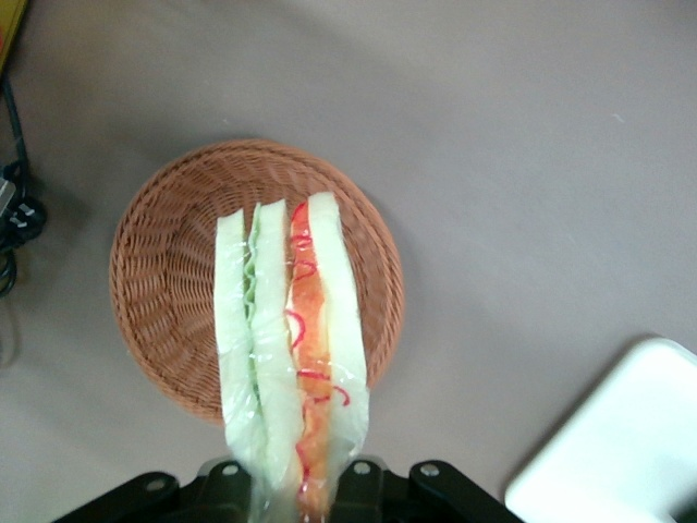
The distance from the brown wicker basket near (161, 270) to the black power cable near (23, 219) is 153 millimeters.
